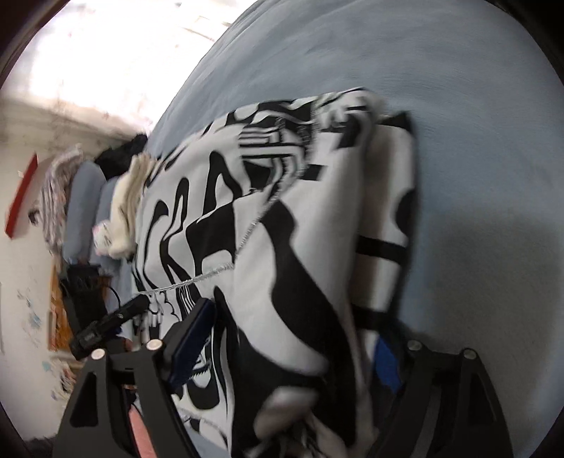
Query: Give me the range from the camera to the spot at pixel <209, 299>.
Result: 10.7 cm.
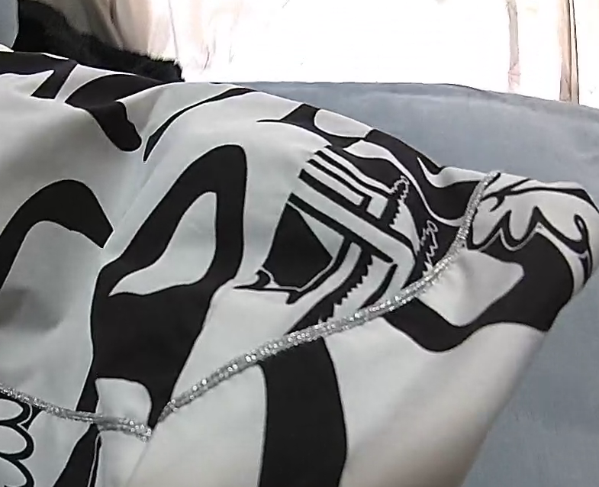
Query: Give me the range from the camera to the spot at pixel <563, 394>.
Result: 32.6 cm.
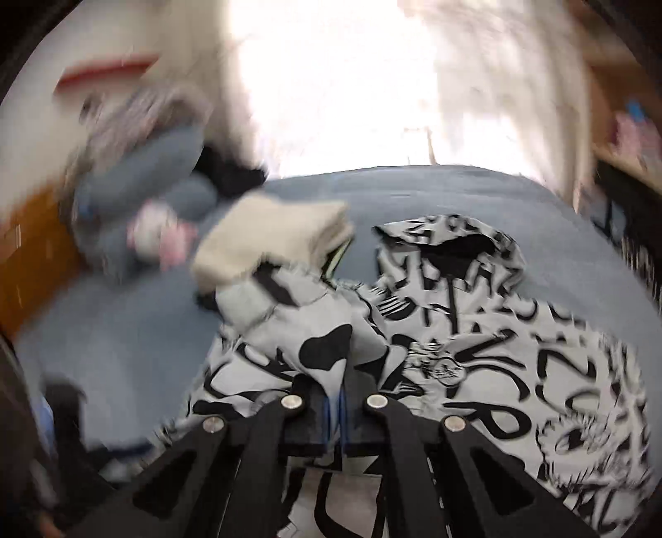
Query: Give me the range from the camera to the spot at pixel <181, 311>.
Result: 46.2 cm.
